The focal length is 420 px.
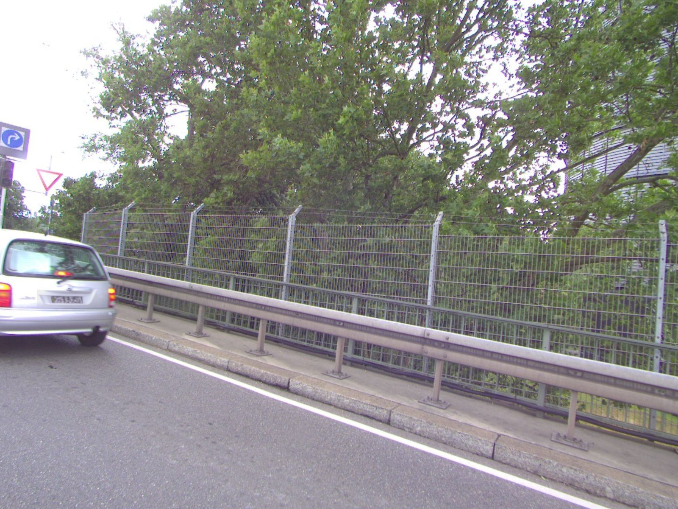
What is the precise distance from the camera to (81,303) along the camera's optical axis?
15.9ft

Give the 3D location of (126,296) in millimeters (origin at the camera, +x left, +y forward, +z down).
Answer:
(2753, 5387, 524)

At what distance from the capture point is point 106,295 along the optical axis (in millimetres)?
5077

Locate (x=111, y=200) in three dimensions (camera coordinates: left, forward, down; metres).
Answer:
(8.44, 15.51, -1.91)

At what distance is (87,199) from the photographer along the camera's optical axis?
1498cm

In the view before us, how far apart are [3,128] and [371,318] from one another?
1493 cm

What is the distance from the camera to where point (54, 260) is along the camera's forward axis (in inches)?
201

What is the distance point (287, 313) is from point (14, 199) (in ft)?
162

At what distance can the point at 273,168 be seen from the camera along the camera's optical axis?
30.7ft

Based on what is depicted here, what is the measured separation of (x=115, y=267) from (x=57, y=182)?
11965 millimetres

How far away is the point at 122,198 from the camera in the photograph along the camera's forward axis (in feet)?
57.4

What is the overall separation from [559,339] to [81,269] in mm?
6627

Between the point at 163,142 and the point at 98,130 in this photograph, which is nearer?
the point at 163,142

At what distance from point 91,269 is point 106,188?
13.5 meters

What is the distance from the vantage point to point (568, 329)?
5.53m

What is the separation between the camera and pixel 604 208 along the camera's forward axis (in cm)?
681

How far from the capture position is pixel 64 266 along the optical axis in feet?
17.1

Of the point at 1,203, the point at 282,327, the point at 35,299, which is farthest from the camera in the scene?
the point at 1,203

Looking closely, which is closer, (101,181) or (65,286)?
(65,286)

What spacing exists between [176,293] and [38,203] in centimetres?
5125

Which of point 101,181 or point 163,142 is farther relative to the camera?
point 101,181

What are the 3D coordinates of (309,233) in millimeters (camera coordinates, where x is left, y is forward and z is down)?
(903, 12654, -621)

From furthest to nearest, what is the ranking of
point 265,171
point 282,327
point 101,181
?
point 101,181 > point 265,171 > point 282,327
